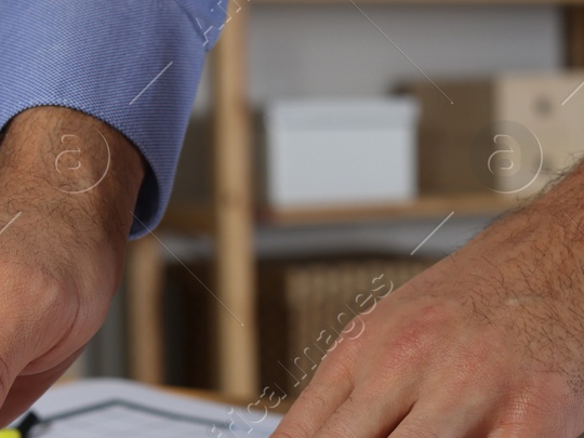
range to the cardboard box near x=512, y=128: 3.07 m
